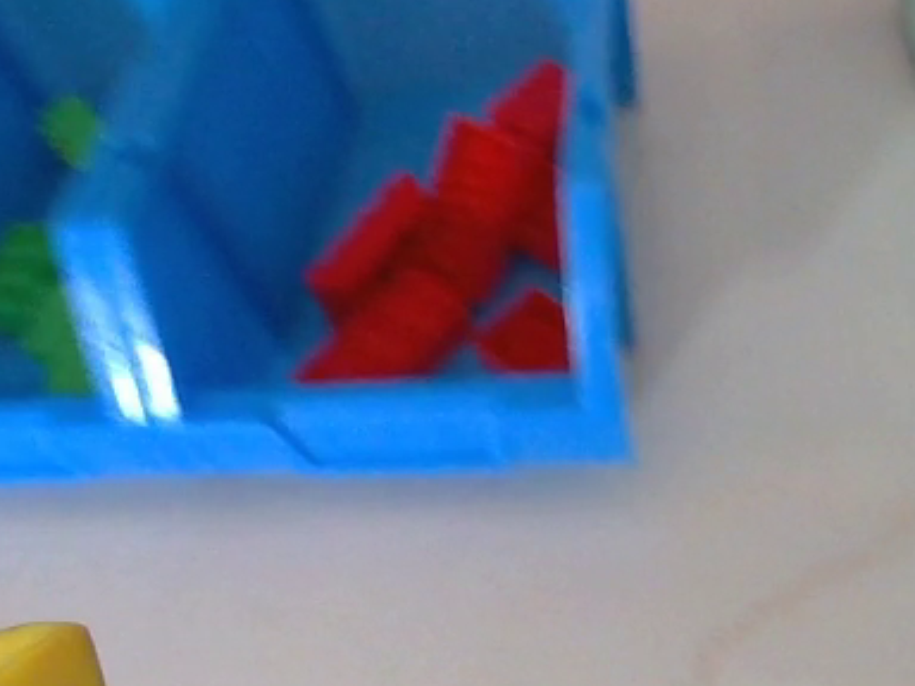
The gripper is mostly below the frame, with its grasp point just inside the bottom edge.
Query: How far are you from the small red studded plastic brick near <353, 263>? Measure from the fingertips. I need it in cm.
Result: 27.7 cm
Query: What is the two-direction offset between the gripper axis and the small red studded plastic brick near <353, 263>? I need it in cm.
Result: 7.7 cm to the left, 6.1 cm down
